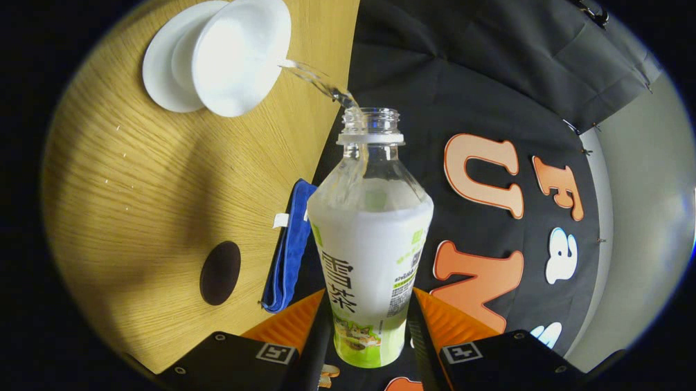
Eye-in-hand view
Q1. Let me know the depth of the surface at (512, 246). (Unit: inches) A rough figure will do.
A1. 20 inches.

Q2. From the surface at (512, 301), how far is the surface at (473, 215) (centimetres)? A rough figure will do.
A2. 33 centimetres.

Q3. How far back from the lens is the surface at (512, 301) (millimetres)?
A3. 449 millimetres.

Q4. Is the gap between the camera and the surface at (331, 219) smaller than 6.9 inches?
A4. Yes.

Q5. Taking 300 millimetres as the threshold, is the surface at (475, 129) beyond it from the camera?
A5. Yes.

